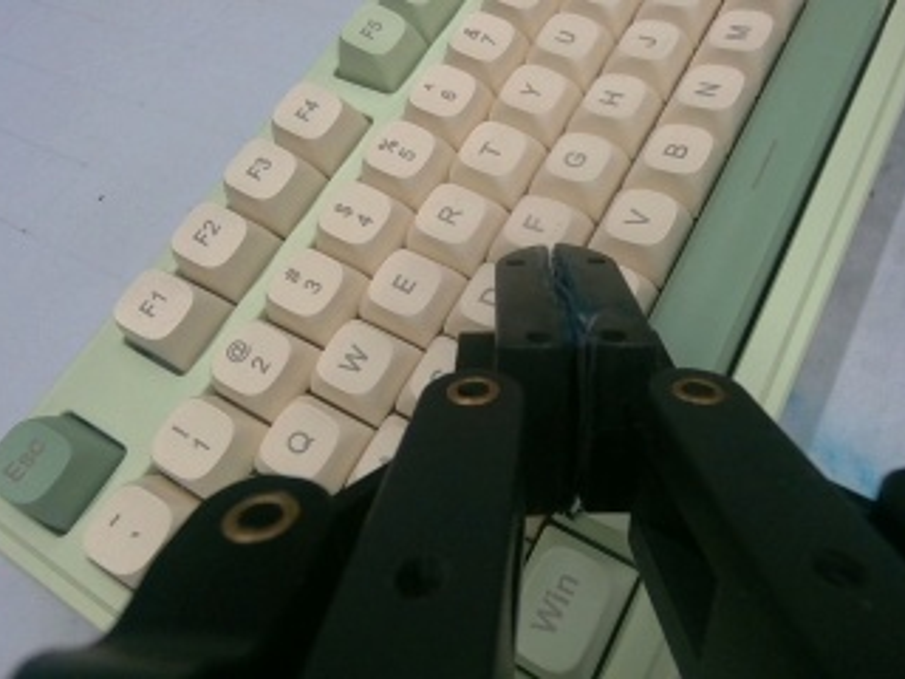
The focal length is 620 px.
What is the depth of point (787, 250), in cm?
12.6
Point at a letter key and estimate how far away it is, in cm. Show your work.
Position in the image: (417, 289)
Edge pixels: (373, 277), (444, 312)
Span in pixels = √((444 - 373)² + (312 - 277)²) = 79 px
Real span ≈ 1.7 cm
Distance = focal length × real span / span in pixels = 620 × 1.7 / 79 = 13.3 cm
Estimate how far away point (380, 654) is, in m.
0.04
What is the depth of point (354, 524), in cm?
6.8
